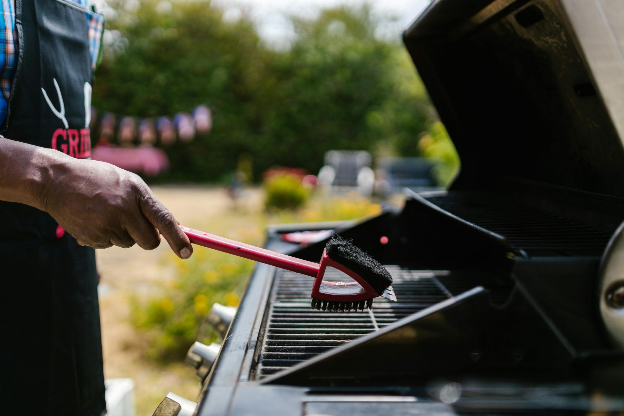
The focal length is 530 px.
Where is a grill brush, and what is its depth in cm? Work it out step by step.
Position in the image: (322, 288)
Edges: (183, 230), (393, 290)
Apparent span = √((393 - 183)² + (290 - 230)²) = 218 px
Real span ≈ 30.8 cm
Distance from the camera = focal length × real span / apparent span = 530 × 30.8 / 218 = 74.9 cm
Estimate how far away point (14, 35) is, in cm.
77.3
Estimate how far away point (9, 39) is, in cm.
76.6
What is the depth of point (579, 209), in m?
0.841
